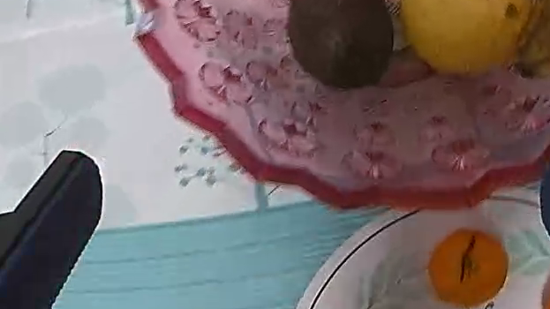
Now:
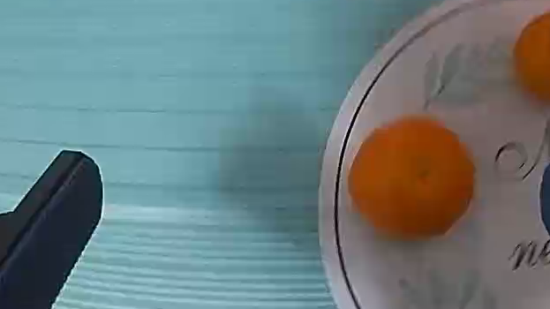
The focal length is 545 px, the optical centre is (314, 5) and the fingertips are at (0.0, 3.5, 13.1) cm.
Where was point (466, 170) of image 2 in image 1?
out of view
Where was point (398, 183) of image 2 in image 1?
out of view
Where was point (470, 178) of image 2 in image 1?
out of view
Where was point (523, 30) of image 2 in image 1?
[436, 251]
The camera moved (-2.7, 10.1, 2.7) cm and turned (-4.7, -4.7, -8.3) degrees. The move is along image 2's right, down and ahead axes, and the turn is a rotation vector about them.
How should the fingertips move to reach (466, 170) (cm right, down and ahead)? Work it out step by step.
In image 1: out of view, so can't triangulate
Estimated depth ≈ 18.2 cm
Right of the camera ≈ 5.4 cm
Down from the camera ≈ 5.9 cm
Offset = (right, down, depth) − fingertips = (5.4, 5.9, 18.2) − (0.0, 3.5, 13.1) = (5.4, 2.4, 5.1) cm
Between the fingers? no
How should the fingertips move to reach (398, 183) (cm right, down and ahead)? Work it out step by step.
In image 1: out of view, so can't triangulate
Estimated depth ≈ 18.0 cm
Right of the camera ≈ 2.9 cm
Down from the camera ≈ 6.2 cm
Offset = (right, down, depth) − fingertips = (2.9, 6.2, 18.0) − (0.0, 3.5, 13.1) = (2.9, 2.7, 4.9) cm
Between the fingers? no
